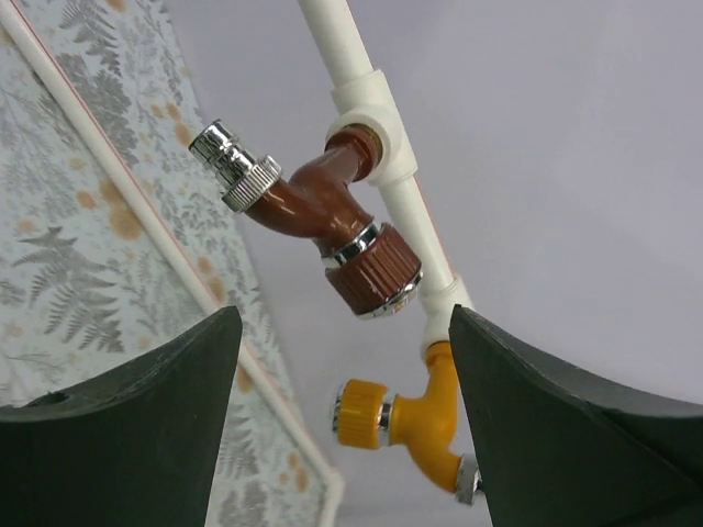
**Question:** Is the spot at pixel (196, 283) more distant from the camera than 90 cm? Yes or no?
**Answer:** no

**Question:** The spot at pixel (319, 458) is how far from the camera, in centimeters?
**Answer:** 76.3 cm

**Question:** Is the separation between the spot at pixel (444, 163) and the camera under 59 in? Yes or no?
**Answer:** yes

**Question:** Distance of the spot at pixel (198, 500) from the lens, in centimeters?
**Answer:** 10.7 cm

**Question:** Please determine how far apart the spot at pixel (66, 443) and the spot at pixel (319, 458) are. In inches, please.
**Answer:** 30.5 in

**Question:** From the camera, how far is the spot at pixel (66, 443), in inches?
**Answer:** 2.2 in

